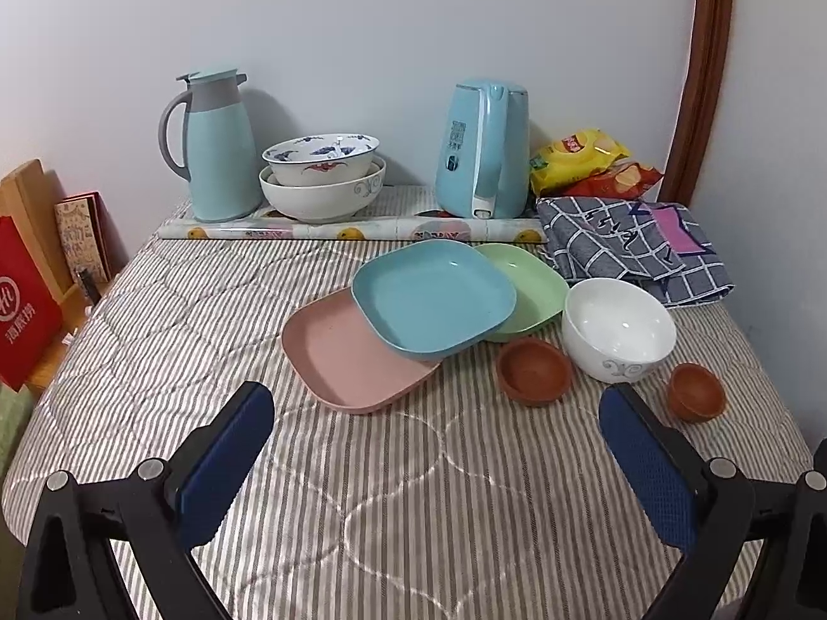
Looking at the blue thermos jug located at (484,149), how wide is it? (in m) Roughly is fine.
Roughly 0.13 m.
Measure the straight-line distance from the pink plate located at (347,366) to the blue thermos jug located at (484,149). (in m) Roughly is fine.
Approximately 0.30 m.
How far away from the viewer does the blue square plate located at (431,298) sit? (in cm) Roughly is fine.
39 cm or so.
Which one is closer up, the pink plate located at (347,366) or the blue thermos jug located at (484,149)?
The pink plate is closest.
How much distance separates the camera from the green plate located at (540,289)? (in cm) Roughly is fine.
45 cm or so.
